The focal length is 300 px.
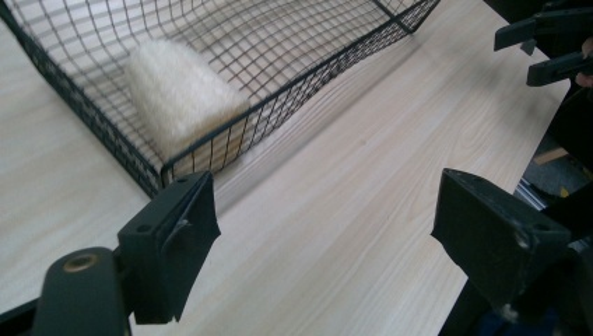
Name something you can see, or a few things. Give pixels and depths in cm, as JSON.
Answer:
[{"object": "roll", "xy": [178, 105], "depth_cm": 17.8}]

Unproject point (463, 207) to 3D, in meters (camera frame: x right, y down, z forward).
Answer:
(0.046, 0.011, 0.083)

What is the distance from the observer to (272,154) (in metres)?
0.26

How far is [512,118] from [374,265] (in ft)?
0.95

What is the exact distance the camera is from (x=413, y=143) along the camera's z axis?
0.31 m

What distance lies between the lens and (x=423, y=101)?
0.34 metres

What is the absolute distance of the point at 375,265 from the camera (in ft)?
0.80

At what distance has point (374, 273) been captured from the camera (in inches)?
9.43

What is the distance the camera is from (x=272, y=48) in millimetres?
306

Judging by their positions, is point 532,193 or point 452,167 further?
point 532,193

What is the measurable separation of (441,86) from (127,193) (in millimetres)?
351

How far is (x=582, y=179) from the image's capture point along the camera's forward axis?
1362 mm

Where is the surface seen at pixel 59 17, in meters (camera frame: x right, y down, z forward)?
(-0.193, -0.123, 0.246)

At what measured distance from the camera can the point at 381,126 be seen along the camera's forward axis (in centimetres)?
30.7

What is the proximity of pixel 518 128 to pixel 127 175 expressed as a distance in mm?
433

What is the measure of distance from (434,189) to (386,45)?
0.18m

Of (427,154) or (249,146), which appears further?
(427,154)

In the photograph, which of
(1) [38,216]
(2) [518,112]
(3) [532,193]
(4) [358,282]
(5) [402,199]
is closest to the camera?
(1) [38,216]
